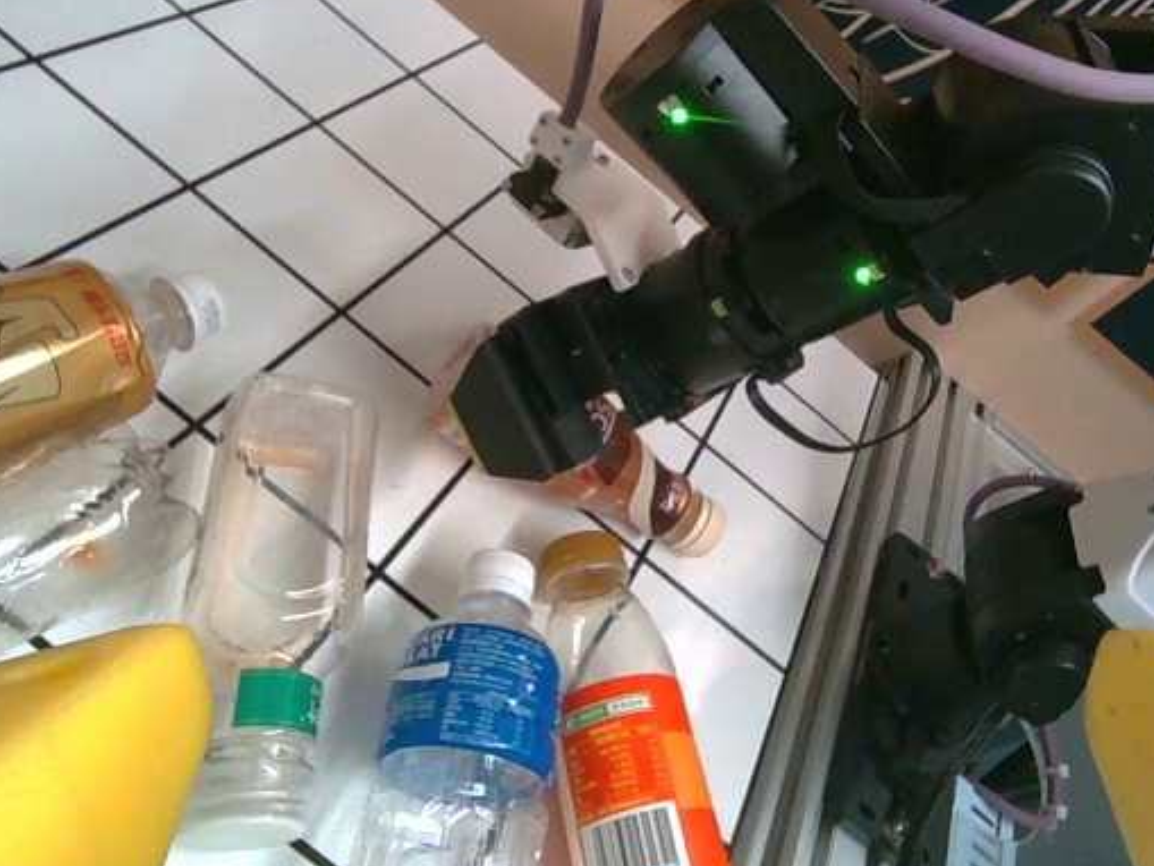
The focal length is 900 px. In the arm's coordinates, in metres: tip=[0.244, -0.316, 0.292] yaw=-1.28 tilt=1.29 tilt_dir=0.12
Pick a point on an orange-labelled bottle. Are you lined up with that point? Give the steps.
Orange-labelled bottle: pixel (631, 776)
Going straight down, the gripper lands: below the image
Offset right in the image ~ 0.130 m
Offset up in the image ~ 0.079 m
Image right, in the arm's axes = (cos(yaw), sin(yaw)) = (cos(-1.28), sin(-1.28)) = (0.287, -0.958)
Image up, in the arm's axes = (-sin(yaw), cos(yaw)) = (0.958, 0.287)
Move = offset right * image right + offset up * image up = 0.130 * (0.287, -0.958) + 0.079 * (0.958, 0.287) = (0.113, -0.102) m
Goal = tip + move = (0.244, -0.316) + (0.113, -0.102) = (0.357, -0.418) m
Distance to move = sqrt(0.113**2 + (-0.102)**2) = 0.152 m
Lined up (within 0.02 m)? 0.152 >= 0.02, so no
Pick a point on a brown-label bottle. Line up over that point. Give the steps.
Brown-label bottle: pixel (32, 361)
Going straight down, the gripper lands: below the image
Offset right in the image ~ -0.112 m
Offset up in the image ~ 0.164 m
Image right, in the arm's axes = (cos(yaw), sin(yaw)) = (cos(-1.28), sin(-1.28)) = (0.287, -0.958)
Image up, in the arm's axes = (-sin(yaw), cos(yaw)) = (0.958, 0.287)
Move = offset right * image right + offset up * image up = -0.112 * (0.287, -0.958) + 0.164 * (0.958, 0.287) = (0.125, 0.154) m
Goal = tip + move = (0.244, -0.316) + (0.125, 0.154) = (0.369, -0.162) m
Distance to move = sqrt(0.125**2 + 0.154**2) = 0.198 m
Lined up already (within 0.02 m)? 0.198 >= 0.02, so no
